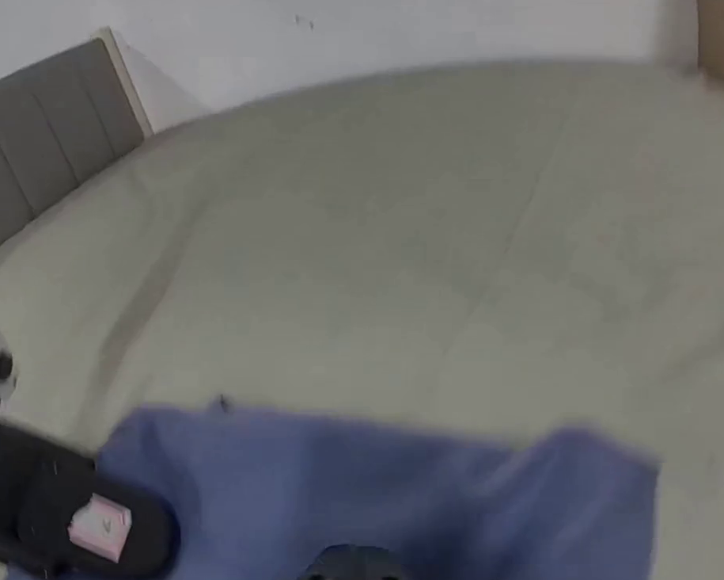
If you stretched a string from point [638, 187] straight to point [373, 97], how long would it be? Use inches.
21.8
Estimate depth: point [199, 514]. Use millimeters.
164
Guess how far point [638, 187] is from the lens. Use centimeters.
33.1
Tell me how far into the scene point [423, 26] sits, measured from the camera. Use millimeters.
962
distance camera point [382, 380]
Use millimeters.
219
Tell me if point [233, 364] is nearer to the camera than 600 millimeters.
Yes
